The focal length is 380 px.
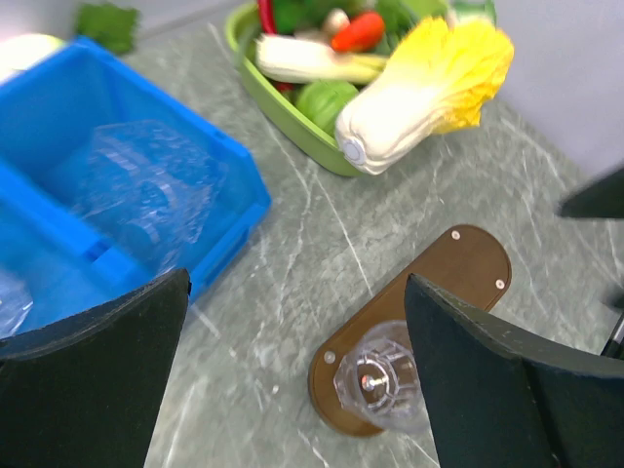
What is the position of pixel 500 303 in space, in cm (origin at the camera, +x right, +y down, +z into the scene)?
(24.1, 8.5, 48.1)

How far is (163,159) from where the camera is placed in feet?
1.280

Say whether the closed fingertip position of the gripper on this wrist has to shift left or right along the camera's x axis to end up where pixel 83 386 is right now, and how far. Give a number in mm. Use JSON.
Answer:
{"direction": "left", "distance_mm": 43}

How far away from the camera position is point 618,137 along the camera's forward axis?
599mm

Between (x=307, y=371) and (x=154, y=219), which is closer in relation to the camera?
(x=154, y=219)

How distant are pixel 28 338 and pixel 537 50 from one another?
2.462 ft

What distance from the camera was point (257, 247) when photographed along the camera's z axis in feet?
1.443

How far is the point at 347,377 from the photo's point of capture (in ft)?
1.104

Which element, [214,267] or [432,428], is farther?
[214,267]

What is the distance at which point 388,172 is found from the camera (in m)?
0.527

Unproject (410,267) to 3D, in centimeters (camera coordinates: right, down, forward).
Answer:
(11.6, 3.6, 44.2)

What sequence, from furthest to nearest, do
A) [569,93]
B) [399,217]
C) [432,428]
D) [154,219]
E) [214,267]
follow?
[569,93] → [399,217] → [214,267] → [154,219] → [432,428]

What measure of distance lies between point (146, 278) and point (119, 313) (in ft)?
0.707

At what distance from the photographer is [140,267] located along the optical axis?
294mm

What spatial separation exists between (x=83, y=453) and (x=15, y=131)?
0.379 metres

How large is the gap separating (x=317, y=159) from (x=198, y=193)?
209 mm

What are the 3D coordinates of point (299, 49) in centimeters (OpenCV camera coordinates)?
(-1.3, -22.0, 44.5)

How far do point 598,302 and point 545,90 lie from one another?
0.356 m

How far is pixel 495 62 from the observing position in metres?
0.400

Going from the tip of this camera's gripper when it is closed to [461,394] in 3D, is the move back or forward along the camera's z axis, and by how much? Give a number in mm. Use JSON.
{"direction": "back", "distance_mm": 56}

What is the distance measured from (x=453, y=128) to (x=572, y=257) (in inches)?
11.19

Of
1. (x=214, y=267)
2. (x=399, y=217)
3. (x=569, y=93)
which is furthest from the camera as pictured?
(x=569, y=93)

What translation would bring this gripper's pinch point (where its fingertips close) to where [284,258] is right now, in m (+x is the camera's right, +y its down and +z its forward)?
(-0.025, 0.008, 0.292)

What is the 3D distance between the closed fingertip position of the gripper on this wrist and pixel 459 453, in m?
0.079

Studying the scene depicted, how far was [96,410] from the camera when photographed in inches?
3.38

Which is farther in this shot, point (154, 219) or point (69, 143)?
point (69, 143)

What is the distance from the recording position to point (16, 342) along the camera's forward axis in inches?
3.11
